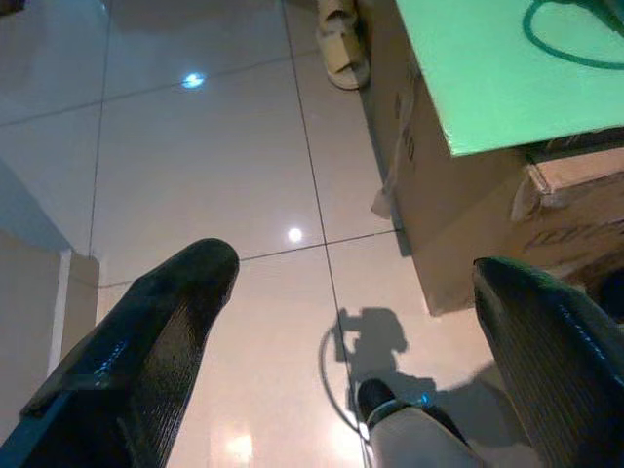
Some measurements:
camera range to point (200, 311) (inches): 3.2
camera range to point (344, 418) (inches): 27.6
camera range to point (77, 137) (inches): 39.0
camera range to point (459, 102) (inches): 10.6
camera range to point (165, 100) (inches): 39.4
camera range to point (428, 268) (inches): 26.7
